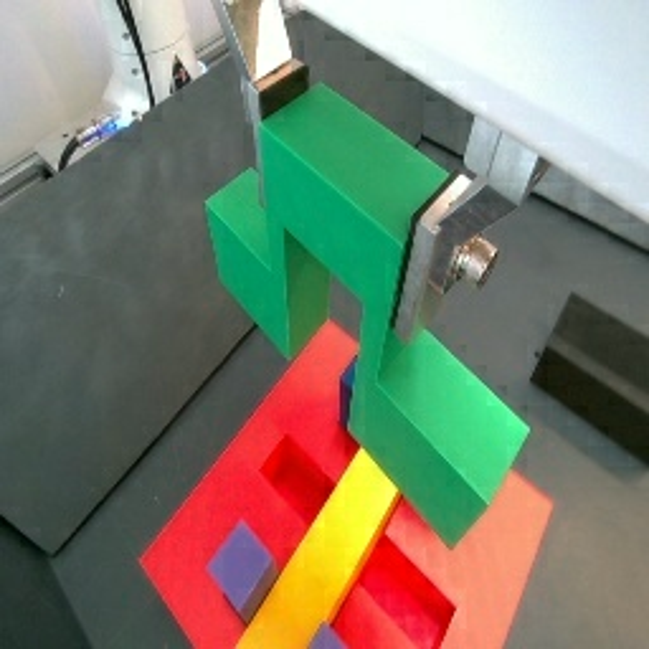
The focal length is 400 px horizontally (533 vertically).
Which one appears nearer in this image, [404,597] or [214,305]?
[404,597]

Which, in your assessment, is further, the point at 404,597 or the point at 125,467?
the point at 125,467

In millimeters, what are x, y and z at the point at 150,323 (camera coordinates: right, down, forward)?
(-169, -3, 402)

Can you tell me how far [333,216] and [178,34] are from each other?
50.6cm

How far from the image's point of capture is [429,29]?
7.1 cm

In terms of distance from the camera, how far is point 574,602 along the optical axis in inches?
12.70

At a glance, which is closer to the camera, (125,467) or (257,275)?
(257,275)

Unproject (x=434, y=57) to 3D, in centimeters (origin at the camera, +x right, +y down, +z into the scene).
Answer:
(2.2, -3.7, 7.3)

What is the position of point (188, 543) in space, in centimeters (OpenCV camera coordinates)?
(-9.9, 12.5, 30.5)

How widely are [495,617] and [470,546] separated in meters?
0.037

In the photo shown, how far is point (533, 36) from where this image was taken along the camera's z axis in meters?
0.060

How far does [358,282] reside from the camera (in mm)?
142

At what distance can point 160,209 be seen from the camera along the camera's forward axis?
41.0 centimetres

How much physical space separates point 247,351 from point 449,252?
14.51 inches

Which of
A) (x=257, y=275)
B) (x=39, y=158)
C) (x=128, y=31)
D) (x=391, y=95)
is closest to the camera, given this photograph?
(x=257, y=275)

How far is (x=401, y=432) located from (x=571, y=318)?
14.47 inches

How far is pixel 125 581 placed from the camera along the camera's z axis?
34.4 cm

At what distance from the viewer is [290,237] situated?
17.1 centimetres

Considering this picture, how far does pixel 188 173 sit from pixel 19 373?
21.4cm

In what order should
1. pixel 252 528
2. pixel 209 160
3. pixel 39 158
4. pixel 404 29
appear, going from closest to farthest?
pixel 404 29 < pixel 252 528 < pixel 209 160 < pixel 39 158

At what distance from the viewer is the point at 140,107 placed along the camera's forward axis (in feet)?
1.803

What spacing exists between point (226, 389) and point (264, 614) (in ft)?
0.695

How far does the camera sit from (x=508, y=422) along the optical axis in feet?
0.513
